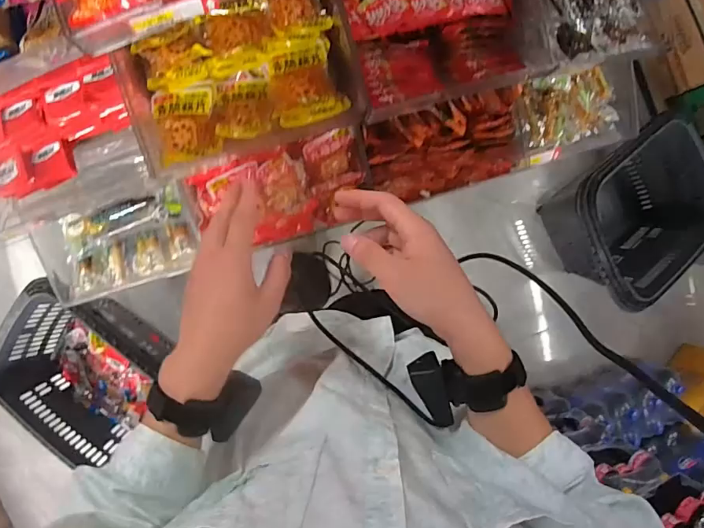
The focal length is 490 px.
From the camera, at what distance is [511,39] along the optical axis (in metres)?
0.72

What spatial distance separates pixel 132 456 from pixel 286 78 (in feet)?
1.75

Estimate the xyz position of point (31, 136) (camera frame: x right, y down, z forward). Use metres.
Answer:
(-0.480, -0.191, 0.596)

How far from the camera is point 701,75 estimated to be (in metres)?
1.18

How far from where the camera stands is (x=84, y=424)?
1122 mm

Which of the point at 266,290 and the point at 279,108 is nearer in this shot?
the point at 266,290

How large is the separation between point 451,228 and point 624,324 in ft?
2.69

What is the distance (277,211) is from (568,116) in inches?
23.41

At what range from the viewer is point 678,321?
165.8 centimetres

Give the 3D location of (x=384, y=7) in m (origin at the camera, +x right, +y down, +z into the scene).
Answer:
(0.056, -0.360, 0.617)

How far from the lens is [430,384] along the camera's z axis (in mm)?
419

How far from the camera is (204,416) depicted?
0.40 meters

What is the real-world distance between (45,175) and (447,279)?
0.63 metres

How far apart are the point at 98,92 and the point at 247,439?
20.19 inches

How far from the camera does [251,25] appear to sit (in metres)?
0.59

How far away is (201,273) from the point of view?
40.9 cm

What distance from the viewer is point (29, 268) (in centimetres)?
146.0

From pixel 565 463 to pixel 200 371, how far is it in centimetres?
33.4

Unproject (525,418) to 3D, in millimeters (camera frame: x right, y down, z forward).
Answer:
(158, 137, 397)
